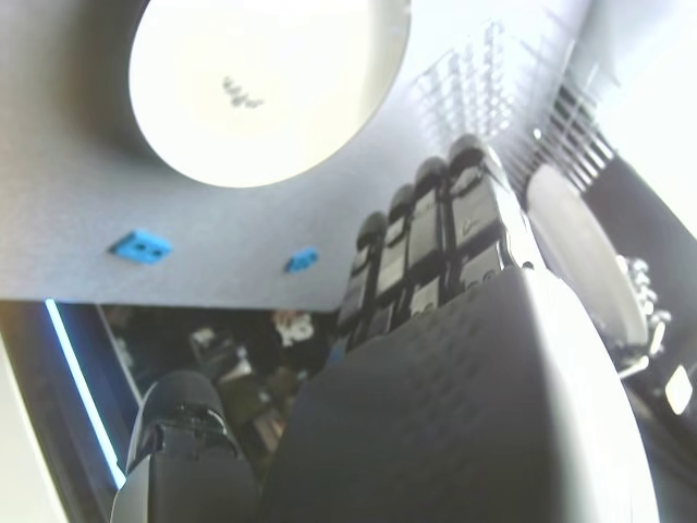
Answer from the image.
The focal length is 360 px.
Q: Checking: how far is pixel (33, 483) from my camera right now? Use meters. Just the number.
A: 0.375
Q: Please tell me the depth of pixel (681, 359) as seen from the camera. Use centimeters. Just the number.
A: 52.9
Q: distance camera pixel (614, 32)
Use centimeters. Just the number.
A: 41.3
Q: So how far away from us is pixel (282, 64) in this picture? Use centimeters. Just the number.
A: 24.3
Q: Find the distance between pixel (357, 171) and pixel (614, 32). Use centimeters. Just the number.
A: 34.5
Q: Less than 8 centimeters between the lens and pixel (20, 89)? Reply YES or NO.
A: NO
